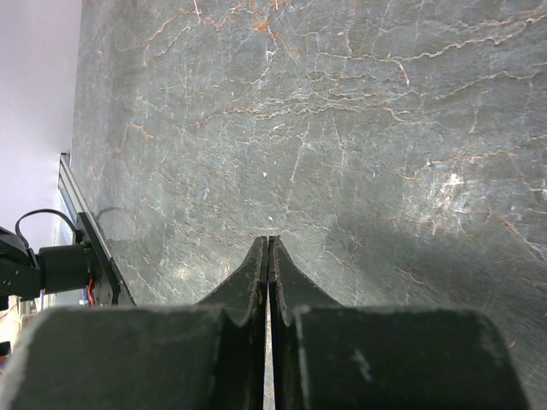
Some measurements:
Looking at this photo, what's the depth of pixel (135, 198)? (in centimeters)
~35.8 cm
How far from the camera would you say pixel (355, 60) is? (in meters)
~0.147 m
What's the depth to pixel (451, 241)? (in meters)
~0.120 m
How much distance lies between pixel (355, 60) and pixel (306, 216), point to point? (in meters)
~0.077 m
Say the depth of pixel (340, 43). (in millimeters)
~153 mm
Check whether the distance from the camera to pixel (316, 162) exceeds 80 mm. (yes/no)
yes
